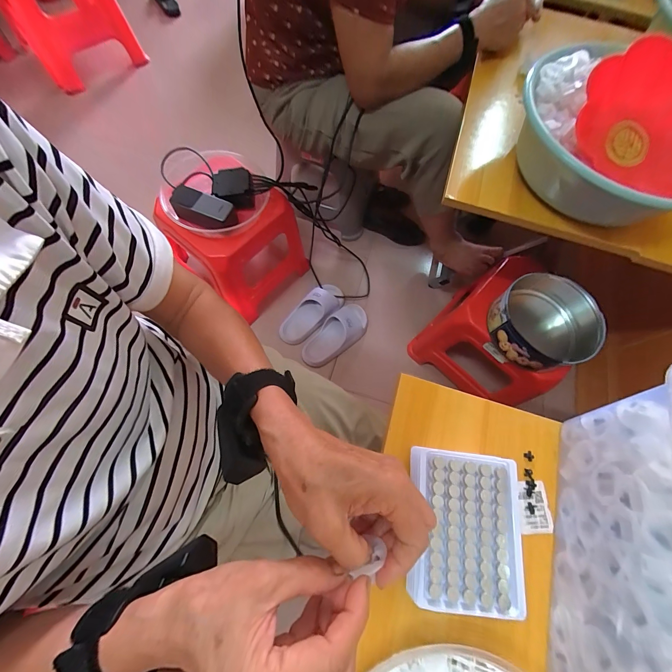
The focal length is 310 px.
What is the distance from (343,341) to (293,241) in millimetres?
303

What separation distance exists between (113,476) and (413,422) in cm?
28.4

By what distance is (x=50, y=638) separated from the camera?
0.684ft

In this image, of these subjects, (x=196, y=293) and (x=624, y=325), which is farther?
(x=624, y=325)

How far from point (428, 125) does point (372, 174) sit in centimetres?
41.0

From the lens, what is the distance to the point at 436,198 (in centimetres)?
78.7

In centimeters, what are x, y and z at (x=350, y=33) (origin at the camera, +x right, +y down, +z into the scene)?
(2.4, -48.6, 49.9)

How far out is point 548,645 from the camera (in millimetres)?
284

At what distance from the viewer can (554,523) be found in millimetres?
326

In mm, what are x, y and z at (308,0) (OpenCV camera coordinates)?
(-41, -496, 460)

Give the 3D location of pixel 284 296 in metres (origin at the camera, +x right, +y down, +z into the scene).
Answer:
(-0.162, -0.124, 0.980)

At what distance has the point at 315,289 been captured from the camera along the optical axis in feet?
2.992

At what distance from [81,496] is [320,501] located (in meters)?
0.179

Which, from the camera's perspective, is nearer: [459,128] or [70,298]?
[70,298]

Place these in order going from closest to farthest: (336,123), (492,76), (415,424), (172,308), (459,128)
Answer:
(172,308)
(415,424)
(336,123)
(459,128)
(492,76)

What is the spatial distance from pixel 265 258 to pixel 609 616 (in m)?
1.081

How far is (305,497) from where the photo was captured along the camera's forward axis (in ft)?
0.629

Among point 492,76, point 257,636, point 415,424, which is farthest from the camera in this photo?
point 492,76

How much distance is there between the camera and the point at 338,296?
3.039 ft

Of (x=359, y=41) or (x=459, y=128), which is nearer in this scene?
(x=359, y=41)

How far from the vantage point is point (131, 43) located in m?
0.995

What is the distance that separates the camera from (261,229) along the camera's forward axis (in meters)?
0.798

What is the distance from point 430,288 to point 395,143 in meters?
0.517
